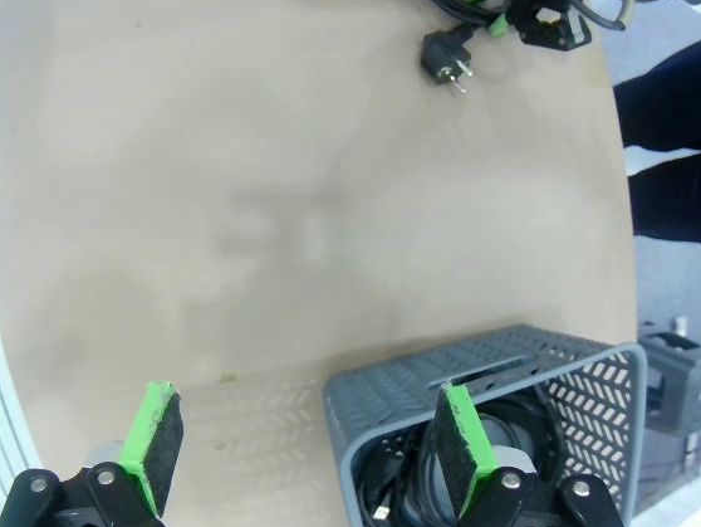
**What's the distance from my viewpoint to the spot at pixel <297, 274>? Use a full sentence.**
The distance from the camera to the spot at pixel <297, 274> comes out to 34.0 centimetres.

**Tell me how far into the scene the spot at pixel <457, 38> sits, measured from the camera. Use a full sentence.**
The spot at pixel <457, 38> has a depth from the camera of 33.1 centimetres.

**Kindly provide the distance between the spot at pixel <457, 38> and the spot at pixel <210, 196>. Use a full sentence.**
In the real scene, the spot at pixel <457, 38> and the spot at pixel <210, 196> are separated by 23.1 centimetres, point to point.

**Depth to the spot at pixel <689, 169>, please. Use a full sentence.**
The scene depth at the spot at pixel <689, 169> is 61.0 centimetres.

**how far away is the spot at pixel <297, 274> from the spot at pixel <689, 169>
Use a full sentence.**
The distance of the spot at pixel <689, 169> from the spot at pixel <297, 274> is about 69.0 centimetres.

